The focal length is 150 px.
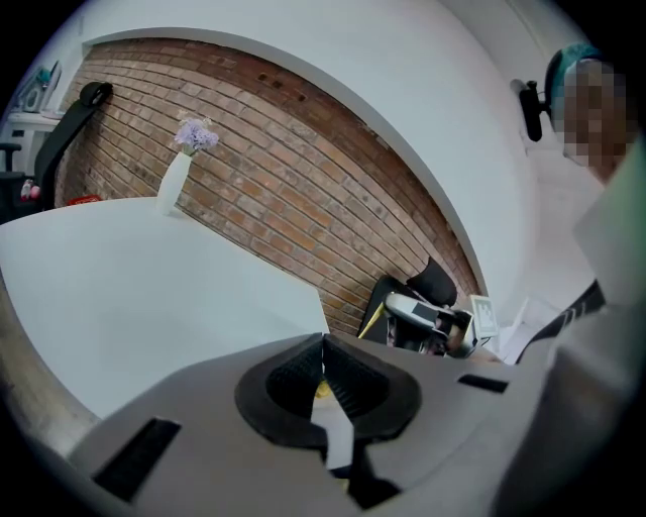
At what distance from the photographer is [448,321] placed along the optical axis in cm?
17.9

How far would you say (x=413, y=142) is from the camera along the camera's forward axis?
435 millimetres

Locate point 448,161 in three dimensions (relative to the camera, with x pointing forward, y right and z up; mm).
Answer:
(484, 548, 426)

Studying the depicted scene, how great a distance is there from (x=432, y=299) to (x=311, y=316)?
631 millimetres

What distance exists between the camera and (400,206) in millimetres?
661

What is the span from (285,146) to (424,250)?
2.841 ft

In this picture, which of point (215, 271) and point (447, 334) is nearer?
point (447, 334)

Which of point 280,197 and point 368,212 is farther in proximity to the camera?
point 368,212

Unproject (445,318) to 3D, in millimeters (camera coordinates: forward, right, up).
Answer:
(180, 181, -88)

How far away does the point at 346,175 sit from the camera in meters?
0.573

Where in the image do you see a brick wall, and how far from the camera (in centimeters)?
(304, 183), 55.4 centimeters

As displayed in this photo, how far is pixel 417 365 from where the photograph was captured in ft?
0.201

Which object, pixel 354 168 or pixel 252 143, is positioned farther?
pixel 354 168

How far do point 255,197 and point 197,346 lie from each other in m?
0.519

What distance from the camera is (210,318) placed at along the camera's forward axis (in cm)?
25.3

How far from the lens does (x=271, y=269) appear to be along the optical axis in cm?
60.2

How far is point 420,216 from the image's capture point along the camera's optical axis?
0.700m

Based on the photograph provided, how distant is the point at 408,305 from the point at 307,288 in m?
0.501
